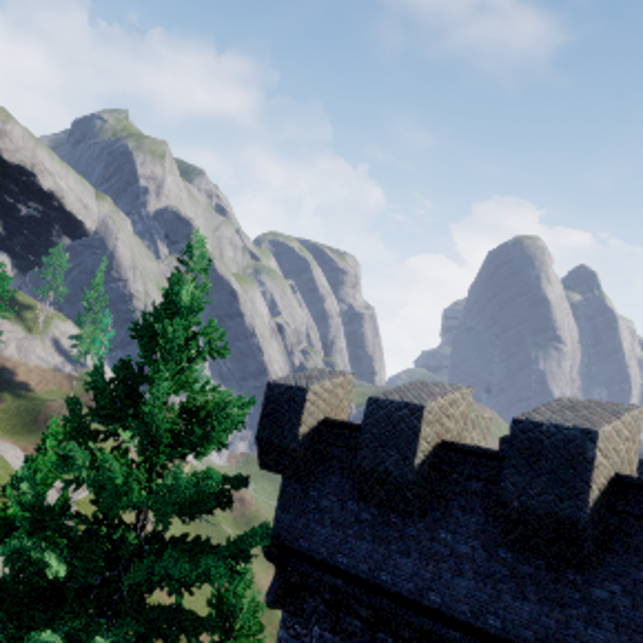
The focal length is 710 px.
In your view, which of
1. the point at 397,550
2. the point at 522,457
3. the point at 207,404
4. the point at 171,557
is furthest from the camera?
the point at 207,404

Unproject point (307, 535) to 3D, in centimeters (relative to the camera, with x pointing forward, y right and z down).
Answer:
(1355, -26, 413)

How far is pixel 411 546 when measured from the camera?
11641 millimetres

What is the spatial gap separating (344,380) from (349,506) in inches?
104

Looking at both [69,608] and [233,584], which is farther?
[233,584]

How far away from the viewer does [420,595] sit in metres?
11.3

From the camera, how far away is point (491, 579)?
10.4 meters

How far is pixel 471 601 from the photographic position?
10566mm

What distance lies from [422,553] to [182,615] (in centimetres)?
595

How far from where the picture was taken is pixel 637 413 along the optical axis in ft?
32.3

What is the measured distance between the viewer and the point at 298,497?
14.0 m

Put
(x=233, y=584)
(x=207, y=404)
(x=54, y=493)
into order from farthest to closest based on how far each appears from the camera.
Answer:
(x=54, y=493) > (x=233, y=584) > (x=207, y=404)

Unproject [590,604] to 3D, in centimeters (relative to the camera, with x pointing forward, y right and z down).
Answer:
(923, 356, 374)

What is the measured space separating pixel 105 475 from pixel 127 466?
38.3 inches

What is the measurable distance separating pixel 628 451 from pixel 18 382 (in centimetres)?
8016

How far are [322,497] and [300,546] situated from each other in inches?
41.2

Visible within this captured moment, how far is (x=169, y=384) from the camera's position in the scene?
43.6ft

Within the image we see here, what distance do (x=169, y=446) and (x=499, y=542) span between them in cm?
627

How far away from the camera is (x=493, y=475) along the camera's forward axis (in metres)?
10.7

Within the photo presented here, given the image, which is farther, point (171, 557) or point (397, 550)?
point (397, 550)

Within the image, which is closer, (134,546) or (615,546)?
(615,546)

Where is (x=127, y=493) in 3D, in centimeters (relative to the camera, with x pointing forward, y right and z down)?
(1210, -329, 295)

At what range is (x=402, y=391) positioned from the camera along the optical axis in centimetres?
1254
